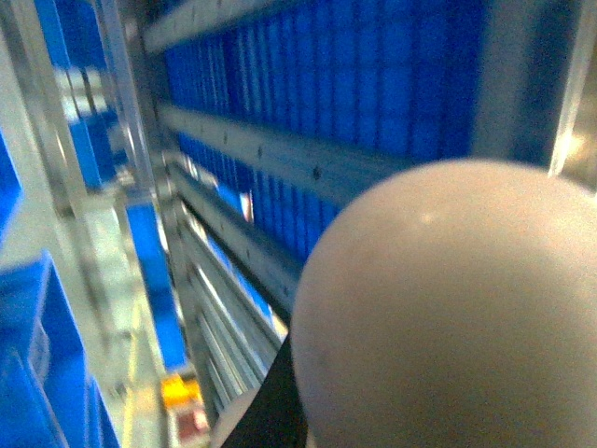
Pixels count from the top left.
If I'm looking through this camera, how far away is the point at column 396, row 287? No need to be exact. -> 6 cm
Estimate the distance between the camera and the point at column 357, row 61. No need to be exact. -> 30 cm
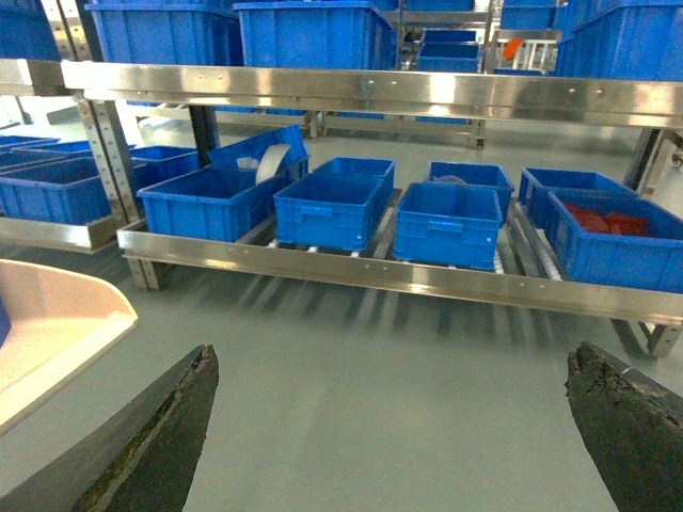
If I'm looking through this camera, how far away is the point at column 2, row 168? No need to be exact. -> 174 cm
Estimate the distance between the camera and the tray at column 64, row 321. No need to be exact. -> 32 cm
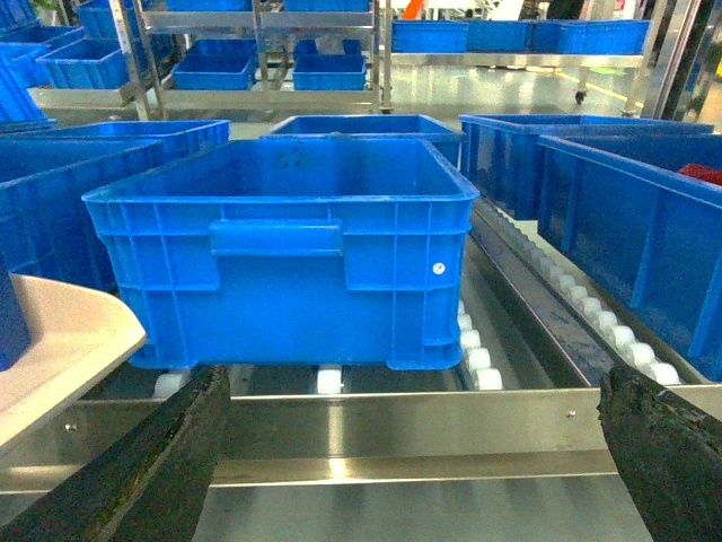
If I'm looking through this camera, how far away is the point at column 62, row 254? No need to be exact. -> 49 cm
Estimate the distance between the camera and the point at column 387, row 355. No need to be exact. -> 42 cm
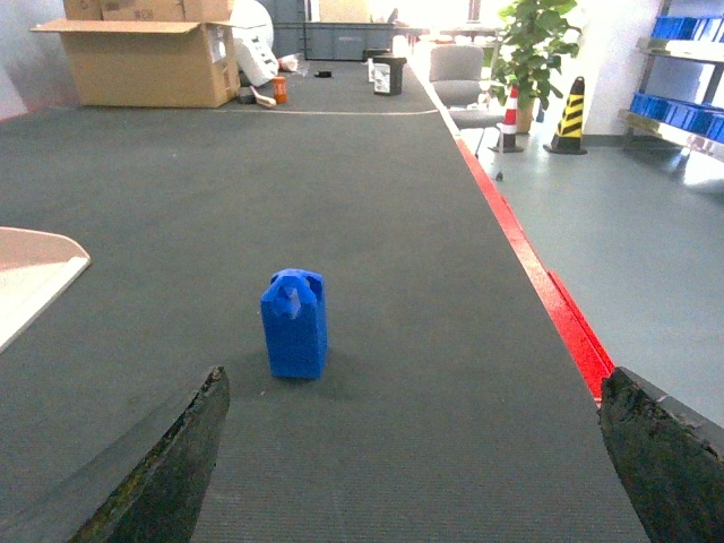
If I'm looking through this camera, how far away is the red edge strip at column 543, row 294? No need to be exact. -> 53 cm
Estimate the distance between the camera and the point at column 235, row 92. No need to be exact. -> 161 cm
